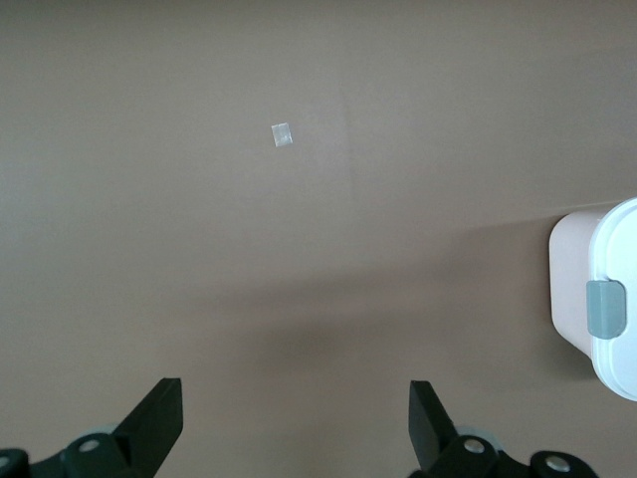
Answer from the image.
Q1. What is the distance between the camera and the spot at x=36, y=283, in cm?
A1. The distance between the camera and the spot at x=36, y=283 comes out to 56.9 cm.

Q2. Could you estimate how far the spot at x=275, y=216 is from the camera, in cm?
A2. The range from the camera to the spot at x=275, y=216 is 55.3 cm.

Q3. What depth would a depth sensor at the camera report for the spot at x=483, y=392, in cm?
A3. The depth of the spot at x=483, y=392 is 58.7 cm.

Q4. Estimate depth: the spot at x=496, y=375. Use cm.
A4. The distance from the camera to the spot at x=496, y=375 is 58.3 cm.

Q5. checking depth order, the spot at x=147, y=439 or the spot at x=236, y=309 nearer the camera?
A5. In this photo, of the spot at x=147, y=439 and the spot at x=236, y=309, the one closer to the camera is the spot at x=147, y=439.

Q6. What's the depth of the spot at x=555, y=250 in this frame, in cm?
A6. The spot at x=555, y=250 appears at a camera distance of 52.9 cm.

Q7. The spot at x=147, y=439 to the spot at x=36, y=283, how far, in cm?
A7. The estimated distance from the spot at x=36, y=283 to the spot at x=147, y=439 is 58.1 cm.

